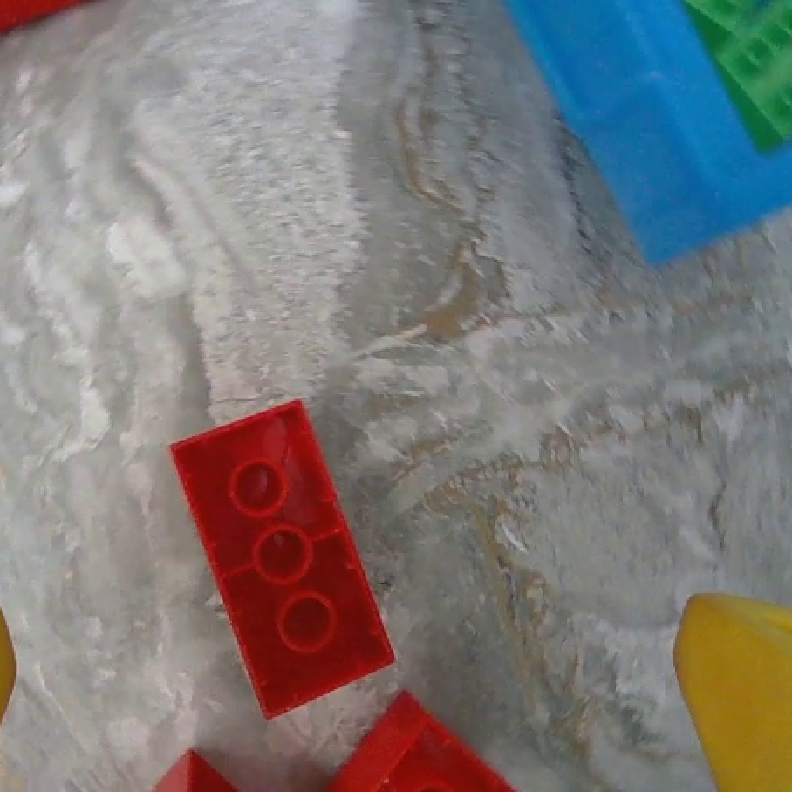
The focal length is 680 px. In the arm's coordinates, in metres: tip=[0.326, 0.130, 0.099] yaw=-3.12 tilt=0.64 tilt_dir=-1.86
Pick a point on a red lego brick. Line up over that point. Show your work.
Red lego brick: at (288, 573)
Where the gripper would land: (284, 576)
Gap right in the image: about 0.001 m
Gap up in the image: about 0.001 m
Image right, in the arm's axes = (cos(yaw), sin(yaw)) = (cos(-3.12), sin(-3.12)) = (-1.000, -0.022)
Image up, in the arm's axes = (-sin(yaw), cos(yaw)) = (0.022, -1.000)
Move = gap right * image right + gap up * image up = 0.001 * (-1.000, -0.022) + 0.001 * (0.022, -1.000) = (-0.001, -0.001) m
New position = tip + move = (0.326, 0.130) + (-0.001, -0.001) = (0.325, 0.129) m
Length of the move = sqrt((-0.001)^2 + (-0.001)^2) = 0.001 m
Already lined up (within 0.02 m)? 0.001 < 0.02, so yes
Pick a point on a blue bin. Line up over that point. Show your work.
Blue bin: at (606, 28)
Where the gripper would land: (284, 576)
Gap right in the image: about 0.072 m
Gap up in the image: about 0.123 m
Image right, in the arm's axes = (cos(yaw), sin(yaw)) = (cos(-3.12), sin(-3.12)) = (-1.000, -0.022)
Image up, in the arm's axes = (-sin(yaw), cos(yaw)) = (0.022, -1.000)
Move = gap right * image right + gap up * image up = 0.072 * (-1.000, -0.022) + 0.123 * (0.022, -1.000) = (-0.069, -0.125) m
New position = tip + move = (0.326, 0.130) + (-0.069, -0.125) = (0.257, 0.005) m
Length of the move = sqrt((-0.069)^2 + (-0.125)^2) = 0.143 m
Already lined up (within 0.02 m)? 0.143 >= 0.02, so no
